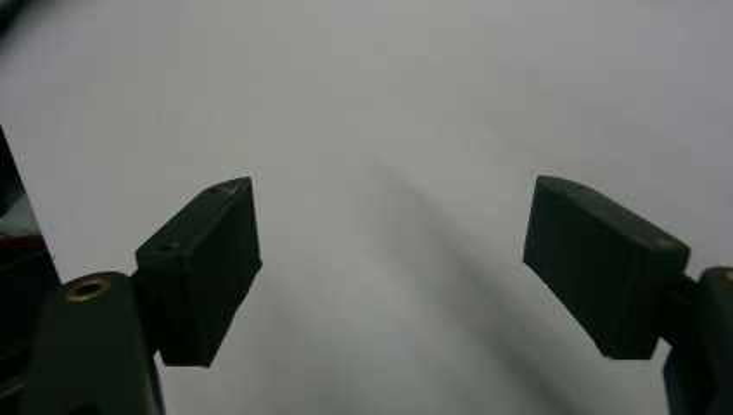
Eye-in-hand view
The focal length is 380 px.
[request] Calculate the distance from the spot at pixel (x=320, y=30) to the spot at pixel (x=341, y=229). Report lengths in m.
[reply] Just about 0.131 m.
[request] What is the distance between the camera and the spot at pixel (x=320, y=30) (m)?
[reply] It's 0.224 m away.
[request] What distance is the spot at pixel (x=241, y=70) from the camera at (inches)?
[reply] Its depth is about 9.0 in.
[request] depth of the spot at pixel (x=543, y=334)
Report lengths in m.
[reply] I'd estimate 0.126 m.
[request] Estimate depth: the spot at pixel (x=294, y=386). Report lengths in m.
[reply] Looks like 0.140 m.
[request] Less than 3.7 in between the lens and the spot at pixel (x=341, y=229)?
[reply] no
